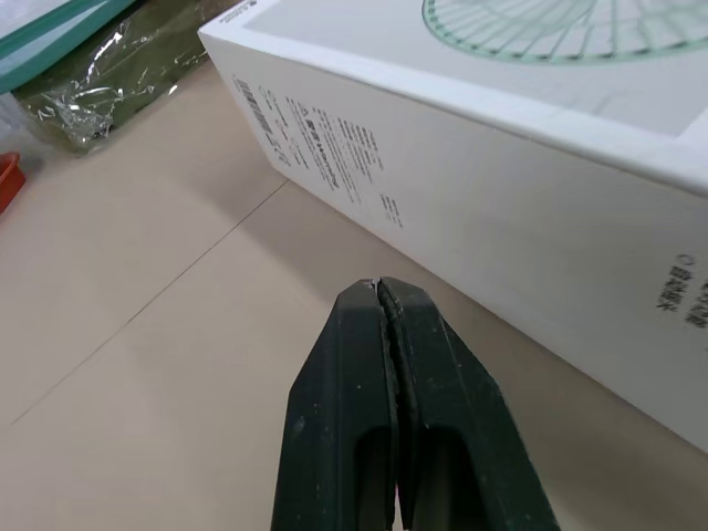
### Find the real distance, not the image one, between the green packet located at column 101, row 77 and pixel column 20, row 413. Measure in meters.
Approximately 0.264 metres

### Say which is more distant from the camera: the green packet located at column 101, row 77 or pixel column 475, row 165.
The green packet located at column 101, row 77

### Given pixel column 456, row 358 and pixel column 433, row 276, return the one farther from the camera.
Pixel column 433, row 276

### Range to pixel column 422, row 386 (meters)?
Approximately 0.061 metres

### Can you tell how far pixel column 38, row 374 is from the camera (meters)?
Approximately 0.230 metres

